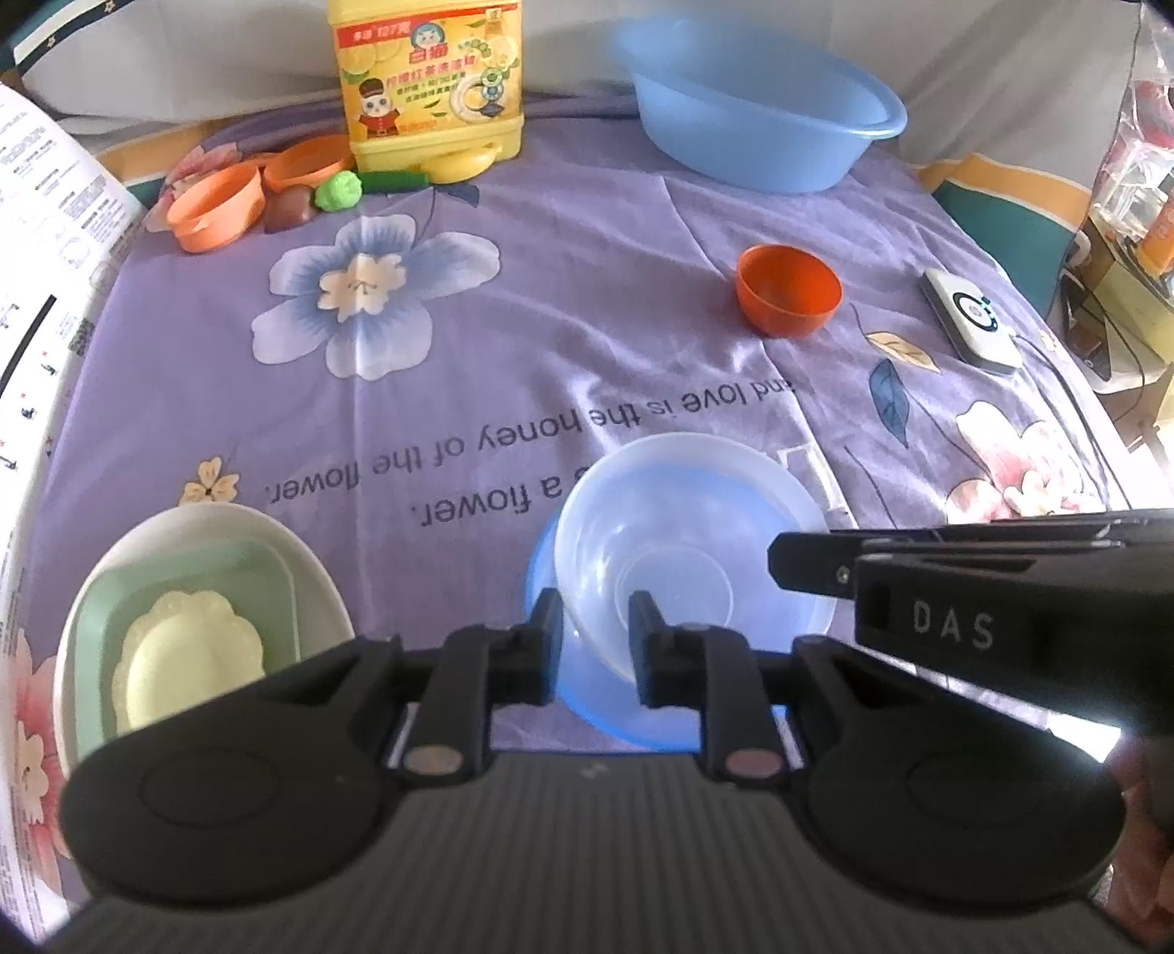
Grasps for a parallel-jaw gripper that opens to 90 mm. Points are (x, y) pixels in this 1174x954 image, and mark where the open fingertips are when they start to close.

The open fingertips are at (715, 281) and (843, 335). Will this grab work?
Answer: Yes

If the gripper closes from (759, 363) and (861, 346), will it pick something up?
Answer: No

